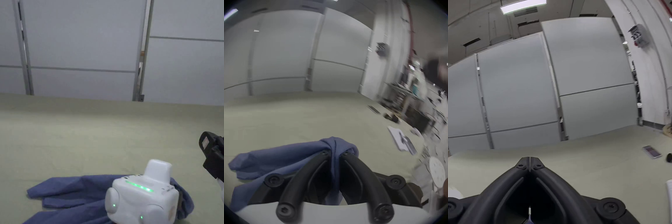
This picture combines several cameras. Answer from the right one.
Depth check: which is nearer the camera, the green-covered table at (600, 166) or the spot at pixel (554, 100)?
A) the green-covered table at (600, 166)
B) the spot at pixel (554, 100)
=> A
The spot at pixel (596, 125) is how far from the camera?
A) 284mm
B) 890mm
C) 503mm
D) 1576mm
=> D
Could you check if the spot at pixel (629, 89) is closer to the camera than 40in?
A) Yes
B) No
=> B
